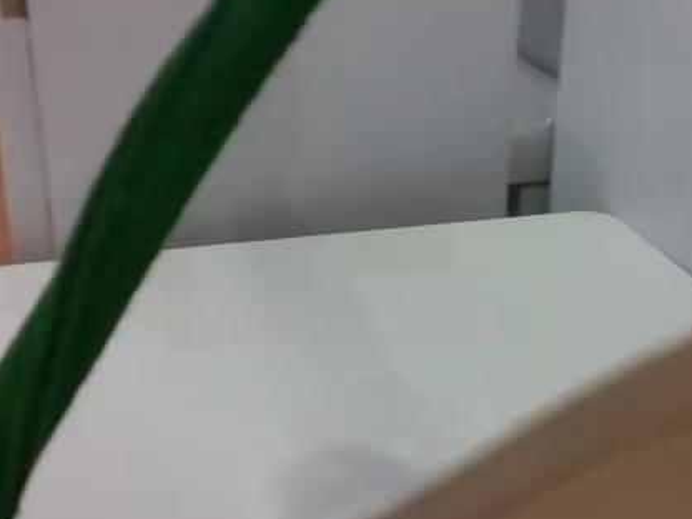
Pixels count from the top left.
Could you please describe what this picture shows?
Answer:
A pale, smooth surface with a rounded corner sits in front of light grey panels, with a dark green strip crossing the left side and a blurry brown shape at the lower right.
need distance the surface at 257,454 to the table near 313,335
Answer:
Best guess: 121 mm.
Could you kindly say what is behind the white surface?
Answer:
Light grey panels are behind the white surface.
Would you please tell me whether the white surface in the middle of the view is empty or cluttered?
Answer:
It looks mostly empty.
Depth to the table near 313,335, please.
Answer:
Somewhere near 599 mm.
